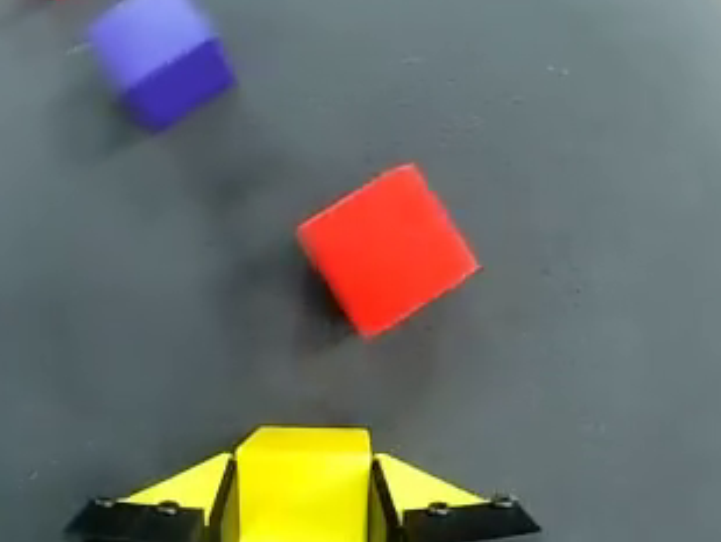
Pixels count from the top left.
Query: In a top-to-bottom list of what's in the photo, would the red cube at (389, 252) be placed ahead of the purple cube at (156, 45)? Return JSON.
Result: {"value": "no"}
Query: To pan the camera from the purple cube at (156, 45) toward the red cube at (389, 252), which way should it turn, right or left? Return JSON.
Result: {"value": "right"}
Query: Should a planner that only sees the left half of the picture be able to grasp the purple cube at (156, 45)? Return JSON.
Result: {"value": "yes"}
